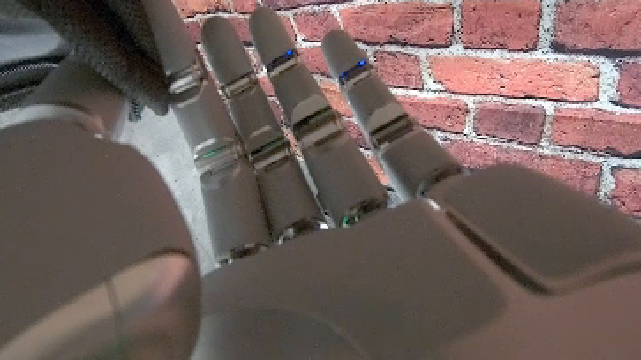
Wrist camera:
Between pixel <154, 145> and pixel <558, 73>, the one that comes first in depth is pixel <558, 73>.
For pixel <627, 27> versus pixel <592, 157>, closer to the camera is pixel <627, 27>.
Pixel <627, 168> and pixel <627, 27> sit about 6.9 inches from each other.
